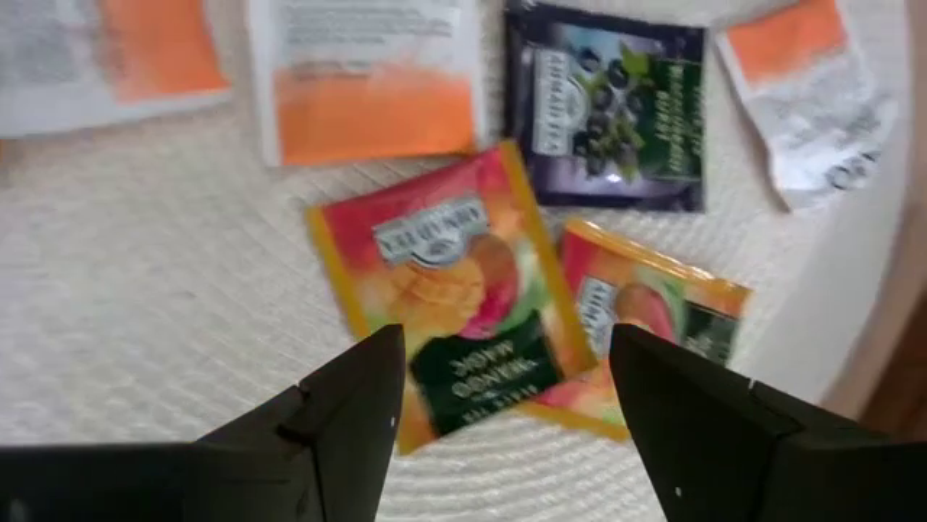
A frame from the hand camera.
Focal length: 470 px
Wedging a spacer between the dark purple berry sachet seen at x=609, y=108 and the orange-and-red mango tea sachet seen at x=441, y=290, should it be placed just left or right of the orange-and-red mango tea sachet seen at x=441, y=290 in the image?
Answer: right
If a scanner swept across the photo starting from its left edge, which would it reach first, the orange-and-red mango tea sachet seen at x=441, y=290 or the dark purple berry sachet seen at x=609, y=108?
Answer: the orange-and-red mango tea sachet
